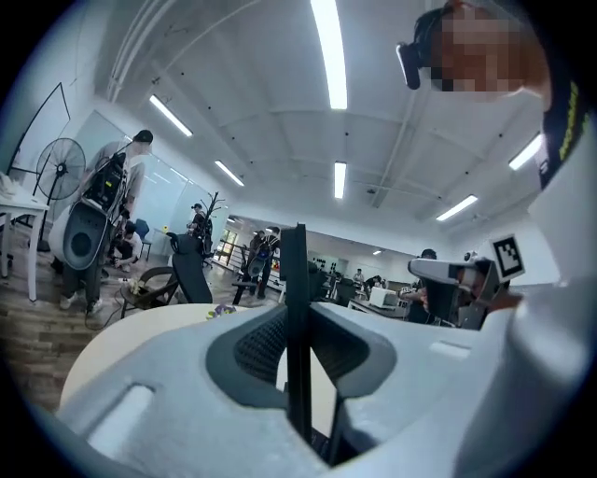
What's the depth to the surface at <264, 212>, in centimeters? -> That's 505.2 centimeters.
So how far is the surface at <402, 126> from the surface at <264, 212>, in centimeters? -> They're about 460.5 centimeters apart.
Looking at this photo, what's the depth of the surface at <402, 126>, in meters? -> 1.579 meters or so.
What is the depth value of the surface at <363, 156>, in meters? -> I'd estimate 2.781 meters.
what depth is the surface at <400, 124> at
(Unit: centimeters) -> Its depth is about 171.6 centimeters.
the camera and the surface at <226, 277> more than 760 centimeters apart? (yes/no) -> No
